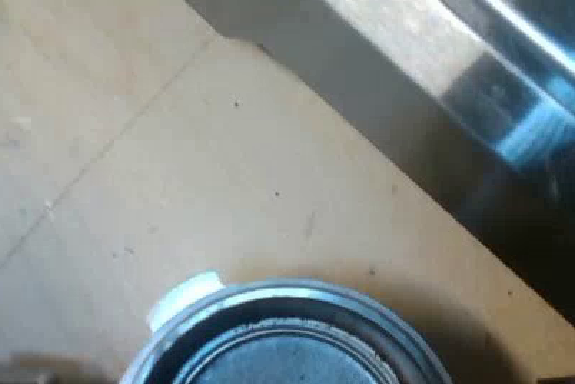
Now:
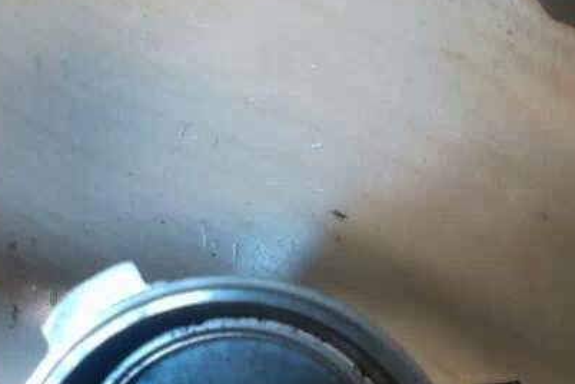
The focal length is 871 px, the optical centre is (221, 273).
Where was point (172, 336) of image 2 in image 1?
moved
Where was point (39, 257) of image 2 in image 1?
out of view
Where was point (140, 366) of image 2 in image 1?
moved
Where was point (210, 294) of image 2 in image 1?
moved
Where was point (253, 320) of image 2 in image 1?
moved
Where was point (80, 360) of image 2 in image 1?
moved
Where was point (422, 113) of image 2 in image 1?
out of view
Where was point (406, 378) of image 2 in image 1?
on the gripper
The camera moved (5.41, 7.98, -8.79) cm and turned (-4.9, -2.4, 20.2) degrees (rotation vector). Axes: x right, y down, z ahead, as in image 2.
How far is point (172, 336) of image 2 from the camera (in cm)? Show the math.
Match in image 1: it moved, so can't triangulate
Depth ≈ 11.5 cm
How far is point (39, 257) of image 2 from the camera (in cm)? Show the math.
Match in image 1: out of view, so can't triangulate
Depth ≈ 28.1 cm
